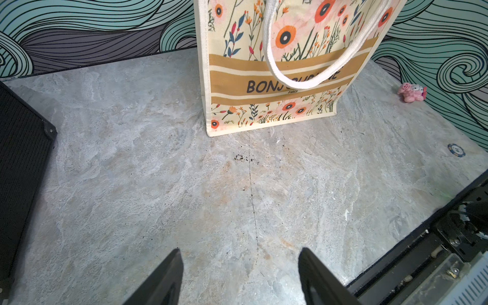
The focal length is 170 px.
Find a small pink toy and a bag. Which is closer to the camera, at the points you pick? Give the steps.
Small pink toy: at (414, 92), depth ≈ 52.2 cm
Bag: at (283, 53), depth ≈ 26.1 cm
Comparison: 26.1 < 52.2
Closer to the camera: bag
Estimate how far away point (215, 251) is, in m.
0.301
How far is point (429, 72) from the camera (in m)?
0.582
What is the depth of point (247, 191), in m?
0.357
